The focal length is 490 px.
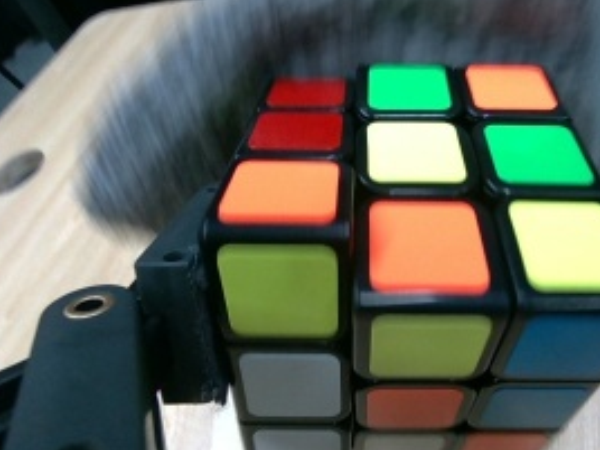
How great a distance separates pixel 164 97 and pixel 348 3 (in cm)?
4.6

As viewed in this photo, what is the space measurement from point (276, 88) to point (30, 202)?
0.358 m

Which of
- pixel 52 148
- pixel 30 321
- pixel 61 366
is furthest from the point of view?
pixel 52 148

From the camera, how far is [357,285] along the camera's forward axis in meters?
0.069

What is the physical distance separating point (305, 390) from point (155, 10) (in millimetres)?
568

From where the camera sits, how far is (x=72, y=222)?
1.200 ft

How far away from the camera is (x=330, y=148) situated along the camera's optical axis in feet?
0.276

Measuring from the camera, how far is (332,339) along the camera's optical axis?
3.04 inches

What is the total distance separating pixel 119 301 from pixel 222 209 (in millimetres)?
22

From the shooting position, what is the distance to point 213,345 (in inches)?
3.26

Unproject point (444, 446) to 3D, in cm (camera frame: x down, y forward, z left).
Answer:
(4.3, 9.1, -2.8)

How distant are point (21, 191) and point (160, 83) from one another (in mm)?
357

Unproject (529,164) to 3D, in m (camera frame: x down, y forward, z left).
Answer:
(-0.010, 0.079, -0.040)

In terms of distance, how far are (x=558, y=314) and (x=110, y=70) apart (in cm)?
51.4

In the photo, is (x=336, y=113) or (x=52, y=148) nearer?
(x=336, y=113)

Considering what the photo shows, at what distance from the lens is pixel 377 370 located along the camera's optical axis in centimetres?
7.7

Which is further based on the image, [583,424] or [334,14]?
[583,424]

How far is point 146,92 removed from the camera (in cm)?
11.3

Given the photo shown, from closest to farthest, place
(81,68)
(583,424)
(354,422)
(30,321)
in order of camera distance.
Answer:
(354,422), (583,424), (30,321), (81,68)

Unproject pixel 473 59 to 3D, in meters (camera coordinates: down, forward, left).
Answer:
(-0.037, 0.105, -0.039)

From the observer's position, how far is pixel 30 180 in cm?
42.2

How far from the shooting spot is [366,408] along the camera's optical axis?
8.5cm

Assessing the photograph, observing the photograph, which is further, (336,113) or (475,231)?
(336,113)
